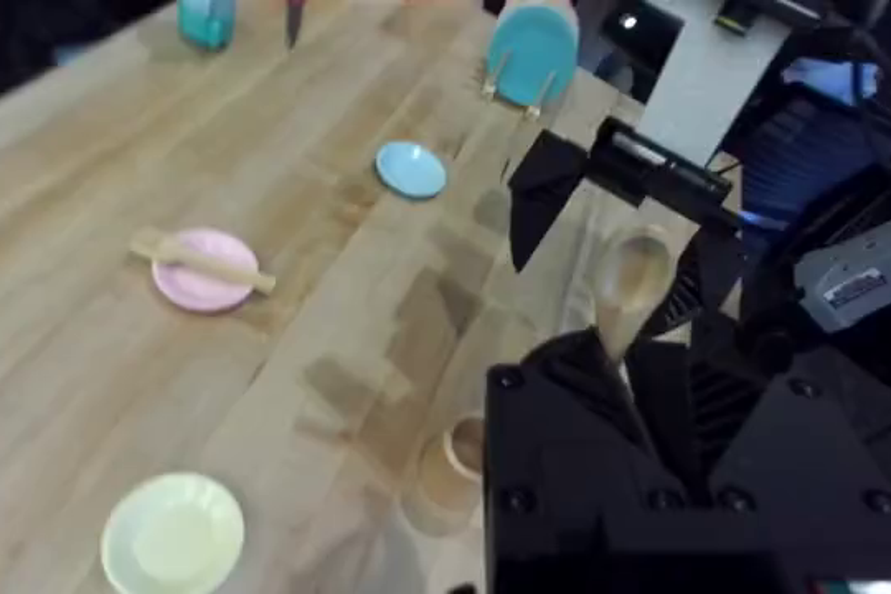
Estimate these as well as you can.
Judging by the image, how wide do you think the light blue plate is? Tell me briefly.
Answer: Roughly 8.0 centimeters.
Tell me the distance from the viewpoint to the fork. Tell me briefly.
Answer: 48.8 centimeters from the camera.
